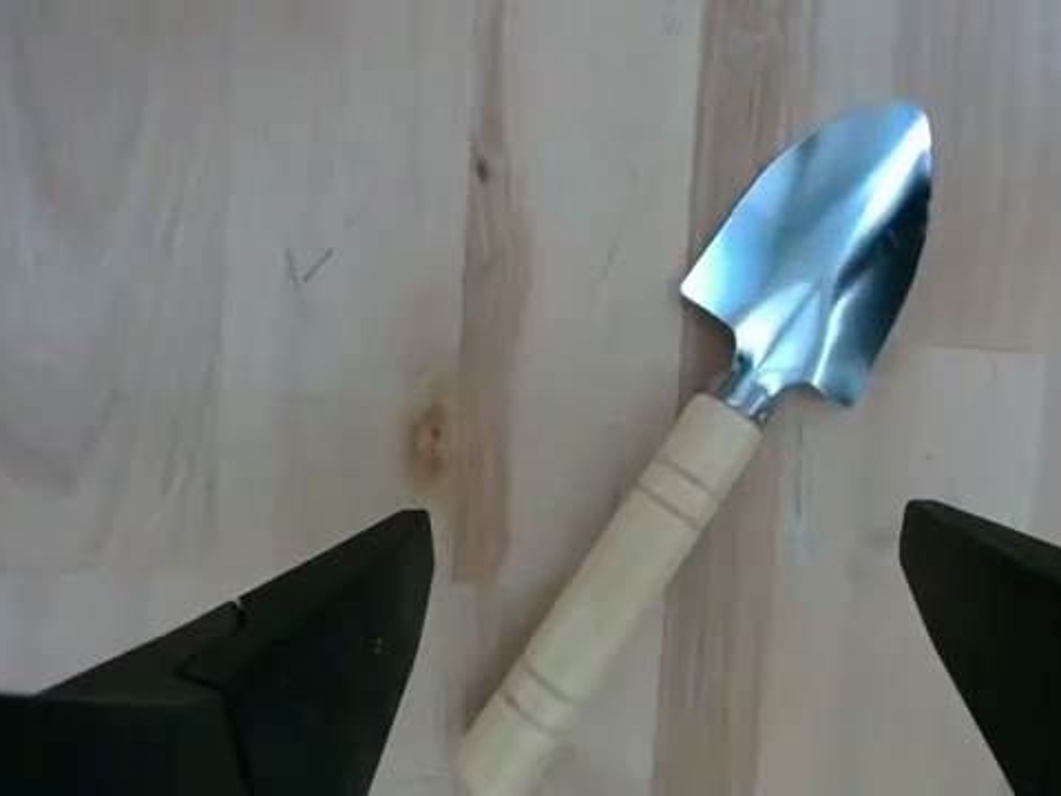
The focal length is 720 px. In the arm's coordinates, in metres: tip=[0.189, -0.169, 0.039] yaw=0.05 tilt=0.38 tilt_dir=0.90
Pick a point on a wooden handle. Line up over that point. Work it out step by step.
Wooden handle: pixel (626, 571)
Spot straight below the gripper: (594, 483)
Error right in the picture ≈ 0.003 m
Error up in the picture ≈ -0.015 m
Picture right, in the arm's axes = (cos(yaw), sin(yaw)) = (cos(0.05), sin(0.05)) = (0.999, 0.050)
Picture up, in the arm's axes = (-sin(yaw), cos(yaw)) = (-0.050, 0.999)
Move = error right × picture right + error up × picture up = 0.003 × (0.999, 0.050) + (-0.015) × (-0.050, 0.999) = (0.004, -0.015) m
New position = tip + move = (0.189, -0.169) + (0.004, -0.015) = (0.193, -0.184) m
Distance to move = √(0.004² + (-0.015)²) = 0.016 m
Already lined up (within 0.02 m)? 0.016 < 0.02, so yes
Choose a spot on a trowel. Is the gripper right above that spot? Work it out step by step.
Trowel: pixel (803, 268)
Spot straight below the gripper: (594, 483)
Error right in the picture ≈ 0.044 m
Error up in the picture ≈ 0.046 m
Picture right, in the arm's axes = (cos(yaw), sin(yaw)) = (cos(0.05), sin(0.05)) = (0.999, 0.050)
Picture up, in the arm's axes = (-sin(yaw), cos(yaw)) = (-0.050, 0.999)
Move = error right × picture right + error up × picture up = 0.044 × (0.999, 0.050) + 0.046 × (-0.050, 0.999) = (0.042, 0.048) m
New position = tip + move = (0.189, -0.169) + (0.042, 0.048) = (0.231, -0.121) m
Distance to move = √(0.042² + 0.048²) = 0.064 m
Lined up (within 0.02 m)? 0.064 ≥ 0.02, so no
